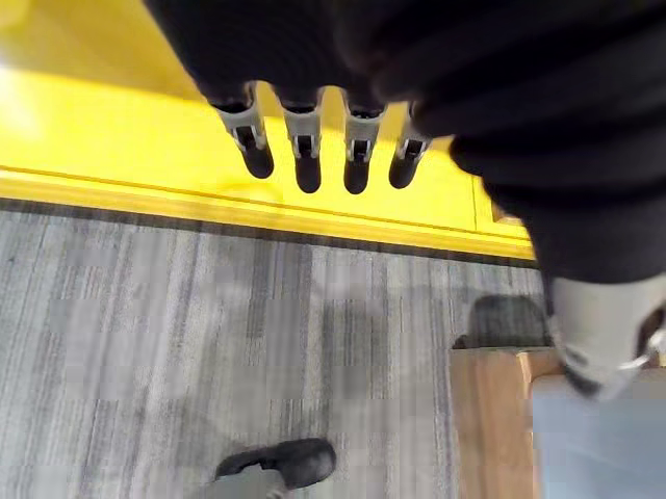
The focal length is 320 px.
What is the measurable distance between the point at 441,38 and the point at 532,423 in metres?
0.540

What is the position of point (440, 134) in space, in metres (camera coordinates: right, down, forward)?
(0.021, -0.027, 0.067)

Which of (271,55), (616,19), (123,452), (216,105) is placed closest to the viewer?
(616,19)

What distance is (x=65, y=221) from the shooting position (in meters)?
0.605

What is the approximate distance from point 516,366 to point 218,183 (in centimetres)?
51.9

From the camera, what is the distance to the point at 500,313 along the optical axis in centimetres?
71.6

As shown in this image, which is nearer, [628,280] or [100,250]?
[628,280]

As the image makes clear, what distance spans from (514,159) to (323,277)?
2.003 ft

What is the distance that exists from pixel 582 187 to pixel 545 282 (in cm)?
3.8

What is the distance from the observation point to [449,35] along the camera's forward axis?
5.1 cm

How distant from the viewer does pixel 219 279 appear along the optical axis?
0.631 m

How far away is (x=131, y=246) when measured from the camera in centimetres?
61.7

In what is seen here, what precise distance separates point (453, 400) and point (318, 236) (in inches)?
16.72

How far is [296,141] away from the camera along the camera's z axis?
147 millimetres

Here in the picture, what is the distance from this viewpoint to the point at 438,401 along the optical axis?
63.2cm

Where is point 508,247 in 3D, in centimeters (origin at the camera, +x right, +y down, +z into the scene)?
(30.4, -3.5, 59.5)

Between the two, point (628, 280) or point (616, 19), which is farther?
point (628, 280)

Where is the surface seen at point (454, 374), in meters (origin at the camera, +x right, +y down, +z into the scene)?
(0.221, 0.209, 0.638)

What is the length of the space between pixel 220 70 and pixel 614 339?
0.131m

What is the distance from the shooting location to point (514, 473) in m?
0.490

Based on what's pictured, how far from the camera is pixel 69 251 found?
591mm

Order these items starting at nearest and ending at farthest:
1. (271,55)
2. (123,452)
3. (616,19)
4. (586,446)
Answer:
(616,19), (271,55), (586,446), (123,452)

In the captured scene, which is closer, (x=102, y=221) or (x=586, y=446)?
(x=586, y=446)
